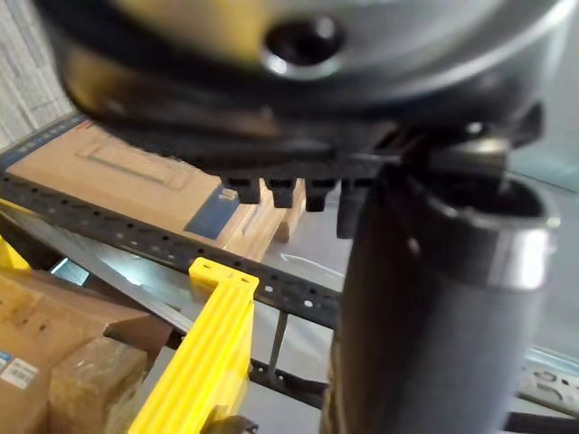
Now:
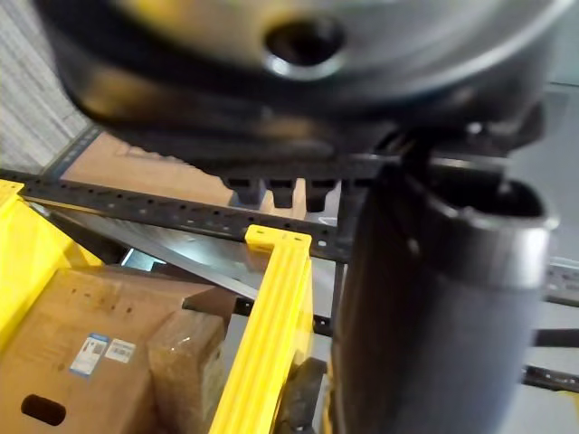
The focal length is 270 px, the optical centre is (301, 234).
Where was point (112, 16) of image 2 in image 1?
on the gripper
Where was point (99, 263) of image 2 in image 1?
[25, 267]
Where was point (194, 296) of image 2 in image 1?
[121, 322]
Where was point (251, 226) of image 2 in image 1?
[198, 259]
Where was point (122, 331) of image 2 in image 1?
[28, 350]
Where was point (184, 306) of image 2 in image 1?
[105, 333]
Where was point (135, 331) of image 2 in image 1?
[42, 353]
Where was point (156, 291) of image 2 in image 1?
[78, 311]
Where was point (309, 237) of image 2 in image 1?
[257, 280]
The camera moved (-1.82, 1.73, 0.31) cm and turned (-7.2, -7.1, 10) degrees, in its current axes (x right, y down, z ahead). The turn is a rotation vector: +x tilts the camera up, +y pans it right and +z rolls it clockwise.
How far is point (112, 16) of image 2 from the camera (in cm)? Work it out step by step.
In image 1: it moves with the camera, so can't triangulate
Depth ≈ 3.9 cm
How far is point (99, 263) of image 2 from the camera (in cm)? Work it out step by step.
In image 1: (25, 267)
Lens distortion: small
With the camera's turn undone = (25, 267) rotated by (7.2, 7.1, -10) degrees = (95, 270)
Disparity in y = 270 - 263 = 7 px, too small to triangulate
Depth ≈ 61.5 cm
